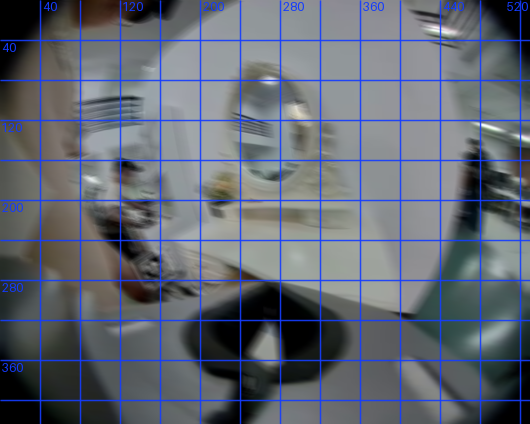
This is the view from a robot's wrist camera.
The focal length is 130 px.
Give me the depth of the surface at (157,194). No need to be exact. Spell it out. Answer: one thousand five hundred ninety-six millimetres
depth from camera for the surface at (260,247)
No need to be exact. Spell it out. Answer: four hundred seventy-six millimetres
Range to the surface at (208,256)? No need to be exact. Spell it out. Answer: five hundred twenty-two millimetres
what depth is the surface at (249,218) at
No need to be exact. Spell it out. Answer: eight hundred nine millimetres
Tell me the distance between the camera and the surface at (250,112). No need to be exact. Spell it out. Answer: six hundred seventy-four millimetres
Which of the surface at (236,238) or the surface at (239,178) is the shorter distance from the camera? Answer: the surface at (236,238)
